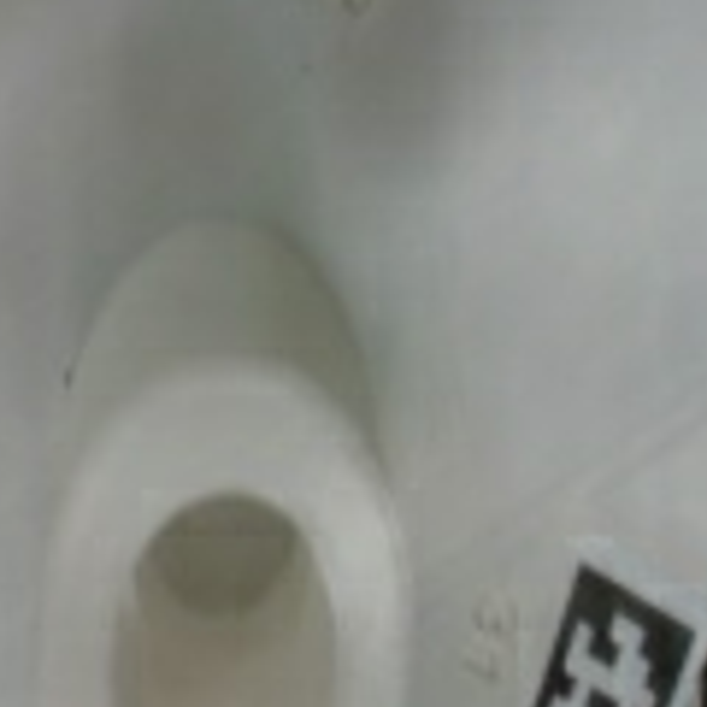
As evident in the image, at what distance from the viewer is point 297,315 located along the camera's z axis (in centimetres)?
11.3

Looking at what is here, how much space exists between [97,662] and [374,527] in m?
0.032

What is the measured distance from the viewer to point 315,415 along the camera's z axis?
0.102 m

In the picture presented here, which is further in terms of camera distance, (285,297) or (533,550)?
(533,550)

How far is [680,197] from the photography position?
0.436 ft

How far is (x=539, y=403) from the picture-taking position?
13.8cm

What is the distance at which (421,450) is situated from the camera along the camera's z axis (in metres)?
0.137

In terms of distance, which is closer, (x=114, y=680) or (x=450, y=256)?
(x=114, y=680)

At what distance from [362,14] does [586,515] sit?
2.15 inches

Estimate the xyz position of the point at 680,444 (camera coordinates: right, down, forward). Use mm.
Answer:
(47, 7, 142)

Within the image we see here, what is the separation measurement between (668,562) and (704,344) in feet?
0.065

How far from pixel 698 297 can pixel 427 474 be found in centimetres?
4.0

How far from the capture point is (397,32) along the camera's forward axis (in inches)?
4.78

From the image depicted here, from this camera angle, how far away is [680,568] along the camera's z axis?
147mm

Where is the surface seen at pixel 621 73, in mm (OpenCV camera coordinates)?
(35, -21, 128)

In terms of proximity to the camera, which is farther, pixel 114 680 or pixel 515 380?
pixel 515 380

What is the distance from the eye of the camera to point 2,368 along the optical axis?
0.406ft

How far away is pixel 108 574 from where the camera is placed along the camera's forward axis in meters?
0.102

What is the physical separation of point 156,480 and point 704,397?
0.082 metres

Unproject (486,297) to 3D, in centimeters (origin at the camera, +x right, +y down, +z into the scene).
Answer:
(1.8, -0.4, 13.2)

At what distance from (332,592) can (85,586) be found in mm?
28
